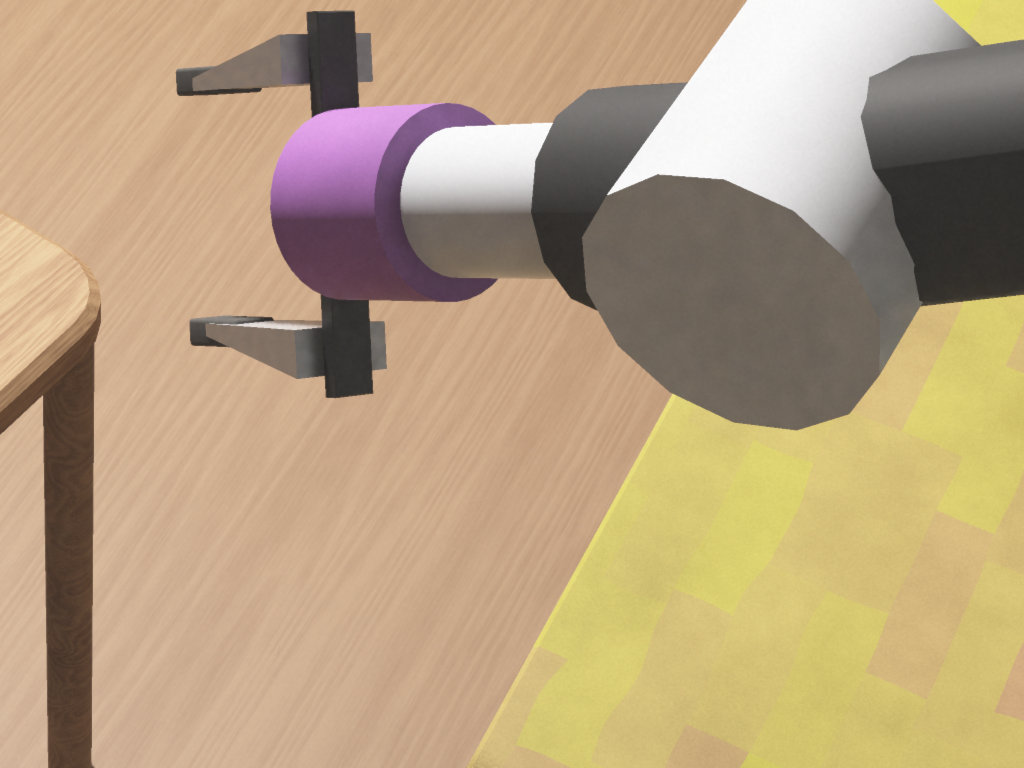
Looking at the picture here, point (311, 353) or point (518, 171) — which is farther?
point (311, 353)

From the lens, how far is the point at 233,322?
95.4 cm

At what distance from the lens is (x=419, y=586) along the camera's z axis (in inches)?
79.97

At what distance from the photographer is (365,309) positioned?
3.034 ft

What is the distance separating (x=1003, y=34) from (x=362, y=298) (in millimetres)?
433

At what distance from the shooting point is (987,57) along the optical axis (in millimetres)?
738

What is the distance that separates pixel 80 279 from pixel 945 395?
2.006ft

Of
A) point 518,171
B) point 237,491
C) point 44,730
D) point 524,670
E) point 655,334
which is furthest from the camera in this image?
point 237,491

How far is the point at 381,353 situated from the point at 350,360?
1.9 cm

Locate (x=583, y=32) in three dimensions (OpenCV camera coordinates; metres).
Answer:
(0.059, -0.288, 2.410)

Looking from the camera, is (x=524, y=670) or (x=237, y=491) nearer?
(x=524, y=670)

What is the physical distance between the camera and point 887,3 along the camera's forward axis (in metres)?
0.768

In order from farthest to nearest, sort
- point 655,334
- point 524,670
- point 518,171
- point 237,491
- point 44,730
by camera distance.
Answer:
point 237,491
point 44,730
point 524,670
point 518,171
point 655,334

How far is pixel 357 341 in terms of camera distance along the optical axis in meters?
0.923

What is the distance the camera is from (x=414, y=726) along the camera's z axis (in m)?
1.957

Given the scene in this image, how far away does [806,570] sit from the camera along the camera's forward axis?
104.0 cm

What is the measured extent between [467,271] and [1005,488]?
296 mm

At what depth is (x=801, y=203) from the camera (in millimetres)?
718

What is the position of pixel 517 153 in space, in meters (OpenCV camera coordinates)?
(0.002, -0.065, 0.831)

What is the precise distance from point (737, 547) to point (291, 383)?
1.119m

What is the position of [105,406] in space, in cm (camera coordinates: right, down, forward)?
(-29.1, 1.6, 210.2)

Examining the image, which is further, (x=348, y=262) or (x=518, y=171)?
(x=348, y=262)
